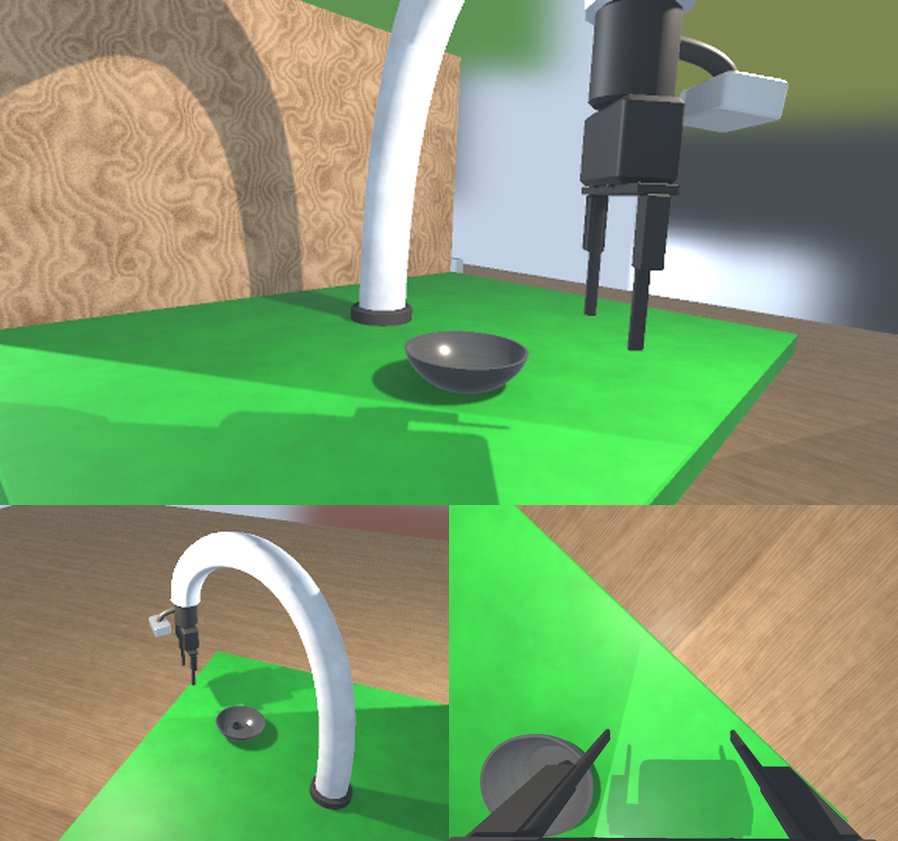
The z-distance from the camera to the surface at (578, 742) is 25.2 cm.
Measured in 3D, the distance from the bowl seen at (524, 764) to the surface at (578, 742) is 7.1 cm.
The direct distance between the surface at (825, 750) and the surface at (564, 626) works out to 123.8 cm.
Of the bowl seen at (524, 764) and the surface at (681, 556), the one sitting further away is the surface at (681, 556).
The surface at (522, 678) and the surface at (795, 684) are 103.8 cm apart.
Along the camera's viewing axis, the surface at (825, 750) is 98.3 cm out.
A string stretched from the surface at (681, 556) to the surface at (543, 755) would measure 89.8 cm.
